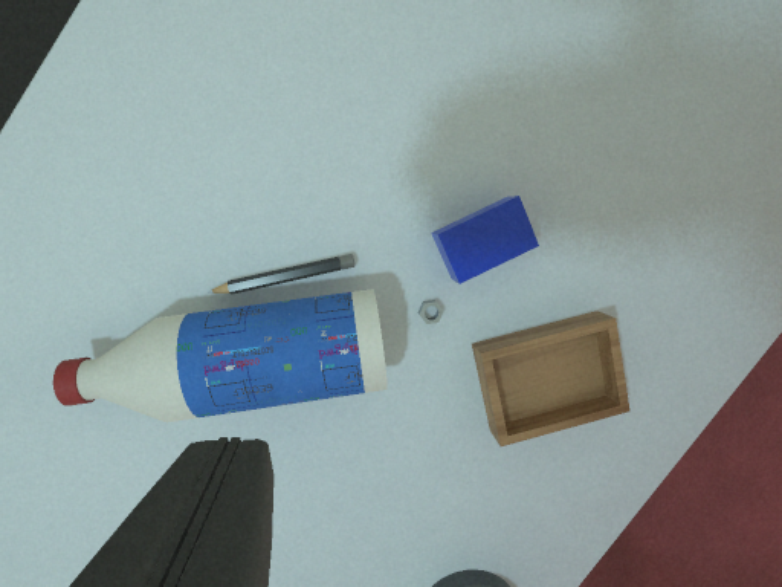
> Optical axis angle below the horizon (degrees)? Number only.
79
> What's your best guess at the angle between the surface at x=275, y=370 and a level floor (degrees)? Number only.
2
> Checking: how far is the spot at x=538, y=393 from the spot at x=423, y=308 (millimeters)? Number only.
117
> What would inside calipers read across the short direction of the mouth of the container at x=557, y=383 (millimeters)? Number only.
62
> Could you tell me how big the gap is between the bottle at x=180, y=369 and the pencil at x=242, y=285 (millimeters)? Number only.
15
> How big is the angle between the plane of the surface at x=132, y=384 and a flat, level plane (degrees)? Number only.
28
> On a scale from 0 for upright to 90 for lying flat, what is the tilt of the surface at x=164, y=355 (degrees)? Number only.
61
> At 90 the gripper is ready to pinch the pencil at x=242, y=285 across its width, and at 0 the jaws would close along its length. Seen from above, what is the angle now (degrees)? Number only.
10
